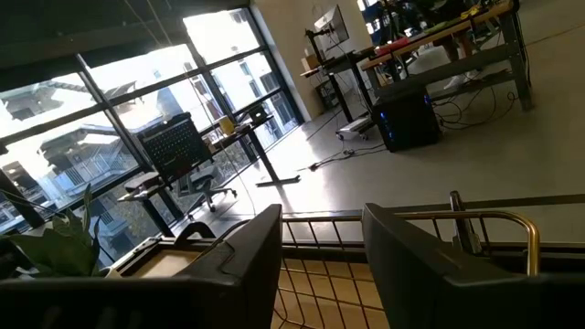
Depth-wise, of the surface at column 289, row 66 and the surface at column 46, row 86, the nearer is the surface at column 46, row 86.
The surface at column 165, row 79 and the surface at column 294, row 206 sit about 2.41 metres from each other.
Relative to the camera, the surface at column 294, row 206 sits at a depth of 2.51 metres.
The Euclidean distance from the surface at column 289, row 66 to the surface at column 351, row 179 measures 2.81 metres.
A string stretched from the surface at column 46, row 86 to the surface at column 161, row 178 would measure 1.72 metres.
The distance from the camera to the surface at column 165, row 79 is 3.63 metres.
